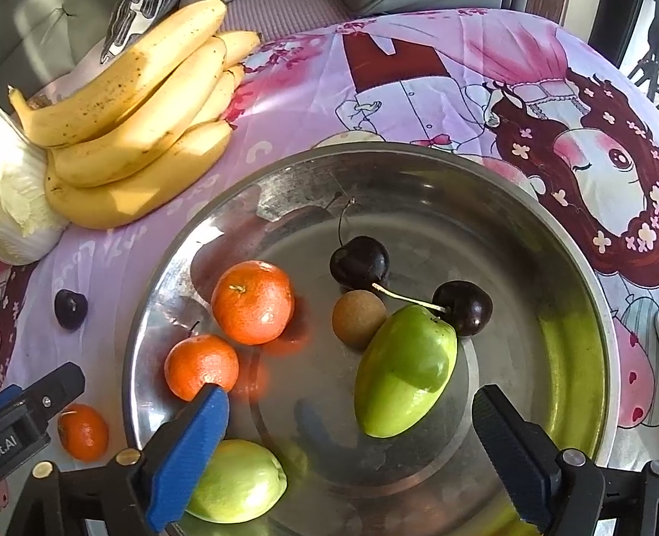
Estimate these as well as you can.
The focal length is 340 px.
Length of the straight line joining the rounder pale green fruit @ (238, 478) and the steel basin @ (579, 299)? A rough figure will do. Reply in plain English. The segment joining the rounder pale green fruit @ (238, 478) and the steel basin @ (579, 299) has a length of 7 inches.
Find the depth of the small brown fruit @ (358, 320). A rough figure will do. Reply in plain English. Relative to the camera, the small brown fruit @ (358, 320) sits at a depth of 6 inches.
Say the depth of the long green fruit @ (406, 368). A rough figure will do. Reply in plain English. Seen from the camera, the long green fruit @ (406, 368) lies at a depth of 5 inches.
Distance from camera to the steel basin @ (579, 299): does it exceed 2.2 inches? Answer yes or no. yes
Give me the range from the camera to the rounder pale green fruit @ (238, 478). A rough figure will do. Reply in plain English. From the lens, the rounder pale green fruit @ (238, 478) is about 5 inches away.
